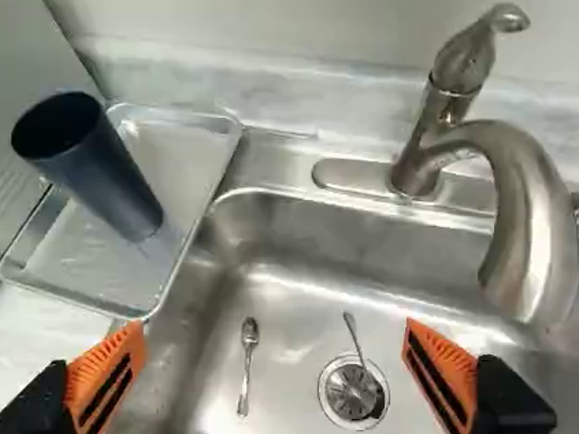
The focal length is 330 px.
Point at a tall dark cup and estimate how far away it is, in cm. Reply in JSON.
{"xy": [65, 137], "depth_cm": 34.8}
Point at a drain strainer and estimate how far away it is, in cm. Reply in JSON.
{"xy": [355, 394], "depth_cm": 52.5}
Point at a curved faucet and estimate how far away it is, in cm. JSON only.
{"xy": [530, 269], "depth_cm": 18.2}
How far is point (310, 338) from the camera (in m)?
0.566
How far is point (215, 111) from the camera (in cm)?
51.8
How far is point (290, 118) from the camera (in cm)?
49.0
